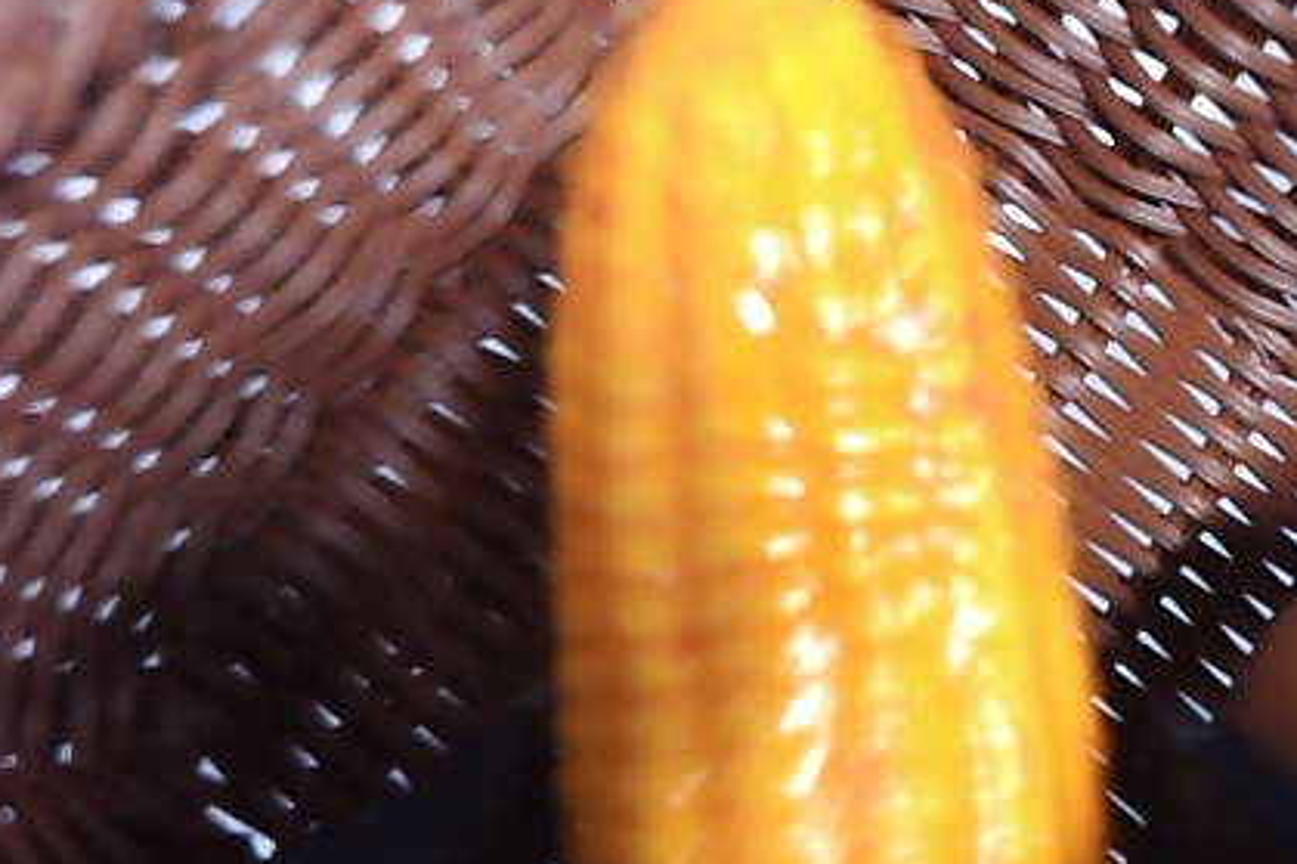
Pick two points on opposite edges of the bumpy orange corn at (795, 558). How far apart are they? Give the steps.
True span ≈ 4.0 cm
Edge pixels: (557, 580), (1066, 534)
Apparent span = √((1066 - 557)² + (580 - 534)²) = 511 px
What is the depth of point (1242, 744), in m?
0.116
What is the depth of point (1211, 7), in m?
0.192
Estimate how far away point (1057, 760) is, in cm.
10.5
